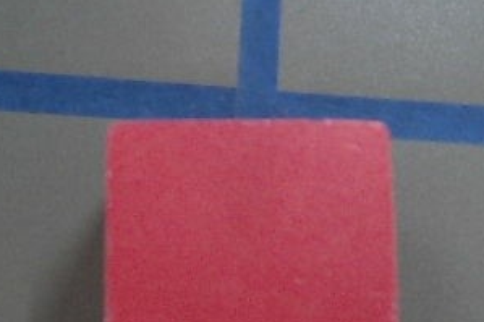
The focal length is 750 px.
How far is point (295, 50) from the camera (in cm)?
18.5
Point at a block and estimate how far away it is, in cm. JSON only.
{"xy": [251, 230], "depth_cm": 12.8}
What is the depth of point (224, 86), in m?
0.183
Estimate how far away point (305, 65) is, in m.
0.184
